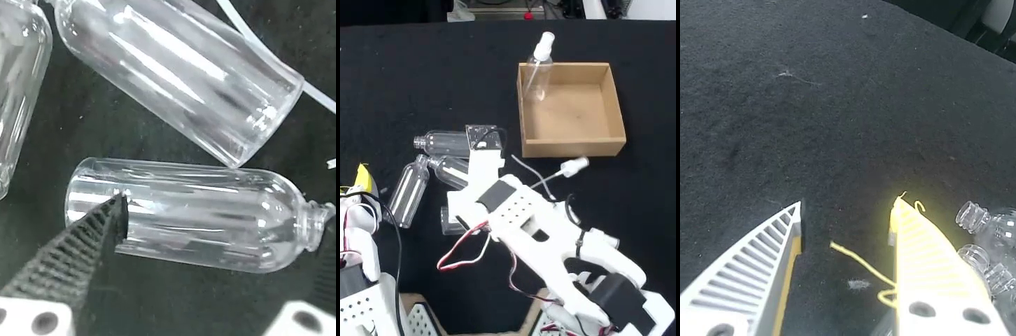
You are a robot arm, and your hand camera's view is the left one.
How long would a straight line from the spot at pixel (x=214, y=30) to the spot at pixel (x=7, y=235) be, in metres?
approximately 0.163 metres
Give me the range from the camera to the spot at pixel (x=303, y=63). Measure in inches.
approximately 5.5 inches
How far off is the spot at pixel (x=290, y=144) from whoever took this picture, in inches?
approximately 5.8 inches
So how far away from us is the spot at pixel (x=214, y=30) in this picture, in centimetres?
approximately 13.6 centimetres
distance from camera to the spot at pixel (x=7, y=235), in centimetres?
approximately 19.0 centimetres
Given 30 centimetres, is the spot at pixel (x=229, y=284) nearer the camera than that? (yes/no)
yes
